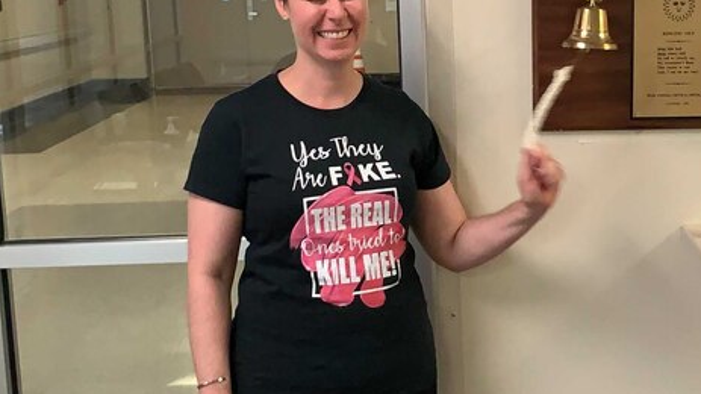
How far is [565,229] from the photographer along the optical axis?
2243 mm

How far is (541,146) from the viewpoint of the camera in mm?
2163

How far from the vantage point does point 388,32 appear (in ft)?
7.76

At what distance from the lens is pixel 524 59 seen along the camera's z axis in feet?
7.17

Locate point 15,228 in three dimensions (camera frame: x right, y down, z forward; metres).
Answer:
(-0.68, 0.07, 2.54)

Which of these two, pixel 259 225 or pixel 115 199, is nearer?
pixel 259 225

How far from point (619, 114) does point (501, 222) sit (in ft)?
1.09

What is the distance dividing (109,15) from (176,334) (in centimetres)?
72

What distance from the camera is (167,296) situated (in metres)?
2.64

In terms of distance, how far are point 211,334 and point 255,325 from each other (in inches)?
2.9

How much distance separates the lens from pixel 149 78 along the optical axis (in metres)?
2.49

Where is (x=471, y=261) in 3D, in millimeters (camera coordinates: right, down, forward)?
(221, 117, 2127)

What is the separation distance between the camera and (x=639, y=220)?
222 centimetres

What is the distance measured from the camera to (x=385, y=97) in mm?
2066

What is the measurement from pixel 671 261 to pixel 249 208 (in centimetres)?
83

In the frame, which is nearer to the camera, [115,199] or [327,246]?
[327,246]

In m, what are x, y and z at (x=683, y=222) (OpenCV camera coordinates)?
(0.64, 0.05, 2.21)

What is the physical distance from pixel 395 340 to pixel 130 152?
818mm

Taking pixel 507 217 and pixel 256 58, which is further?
pixel 256 58

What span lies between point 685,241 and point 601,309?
0.69ft

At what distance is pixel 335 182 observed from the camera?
1.97m
